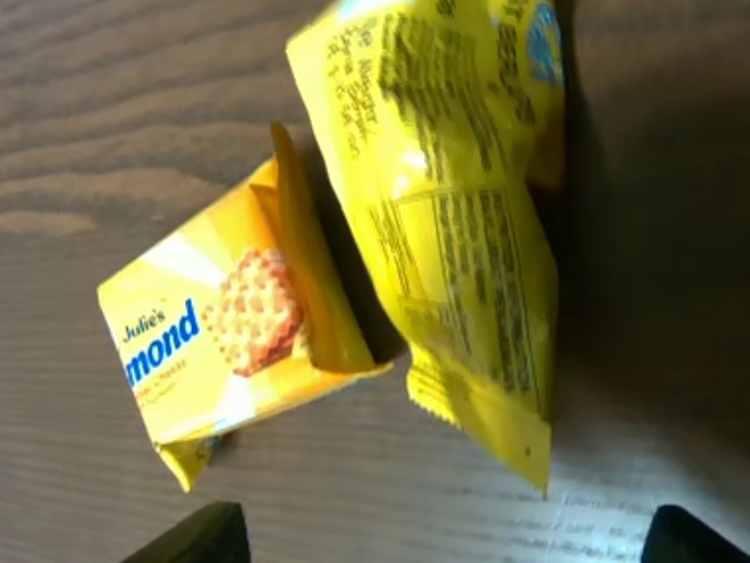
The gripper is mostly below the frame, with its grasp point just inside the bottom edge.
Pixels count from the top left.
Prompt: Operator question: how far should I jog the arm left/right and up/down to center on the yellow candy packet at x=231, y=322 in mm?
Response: Move the gripper 46 mm left and 7 mm up.

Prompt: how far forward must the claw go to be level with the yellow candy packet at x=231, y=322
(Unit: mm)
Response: Approx. 57 mm.

